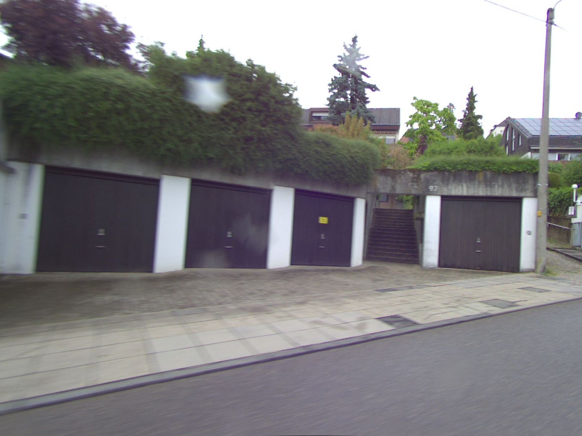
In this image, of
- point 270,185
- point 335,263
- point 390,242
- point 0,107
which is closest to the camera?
point 0,107

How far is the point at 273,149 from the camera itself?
10455mm

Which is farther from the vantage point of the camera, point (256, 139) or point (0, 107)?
point (256, 139)

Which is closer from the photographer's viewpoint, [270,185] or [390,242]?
[270,185]

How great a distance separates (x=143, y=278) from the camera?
28.5 ft

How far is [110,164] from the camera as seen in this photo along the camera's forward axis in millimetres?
9028

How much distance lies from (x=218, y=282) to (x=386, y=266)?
5.82 metres

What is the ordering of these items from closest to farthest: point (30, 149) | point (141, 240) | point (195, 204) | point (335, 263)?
point (30, 149)
point (141, 240)
point (195, 204)
point (335, 263)

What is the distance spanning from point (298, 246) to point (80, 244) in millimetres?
5913

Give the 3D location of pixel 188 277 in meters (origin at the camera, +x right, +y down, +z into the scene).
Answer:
(-2.42, 1.35, 8.71)

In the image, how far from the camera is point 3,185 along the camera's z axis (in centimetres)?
803

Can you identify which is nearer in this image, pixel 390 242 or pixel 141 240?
pixel 141 240

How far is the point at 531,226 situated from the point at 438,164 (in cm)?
343

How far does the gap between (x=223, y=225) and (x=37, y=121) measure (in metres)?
4.73

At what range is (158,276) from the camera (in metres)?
8.86

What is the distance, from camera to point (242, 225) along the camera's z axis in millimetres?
10713

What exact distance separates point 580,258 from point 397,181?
7.92 metres

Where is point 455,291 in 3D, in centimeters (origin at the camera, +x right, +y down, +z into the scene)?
(344, 148, 727)

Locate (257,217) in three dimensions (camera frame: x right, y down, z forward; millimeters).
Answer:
(-996, -3, 10917)

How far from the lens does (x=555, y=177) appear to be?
66.2ft

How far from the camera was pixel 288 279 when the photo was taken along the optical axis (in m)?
8.86

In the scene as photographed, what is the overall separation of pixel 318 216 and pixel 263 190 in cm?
212

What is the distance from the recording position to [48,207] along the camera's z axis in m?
8.65
